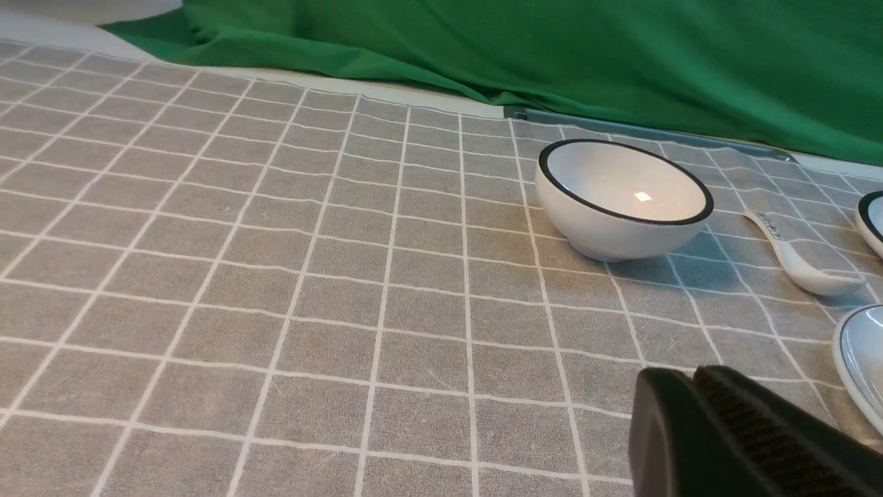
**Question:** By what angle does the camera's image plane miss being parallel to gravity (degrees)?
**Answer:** 34

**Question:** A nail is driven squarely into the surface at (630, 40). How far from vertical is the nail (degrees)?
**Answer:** 90

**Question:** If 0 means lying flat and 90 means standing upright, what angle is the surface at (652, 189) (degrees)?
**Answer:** 49

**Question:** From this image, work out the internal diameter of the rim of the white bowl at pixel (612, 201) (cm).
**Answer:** 10.4

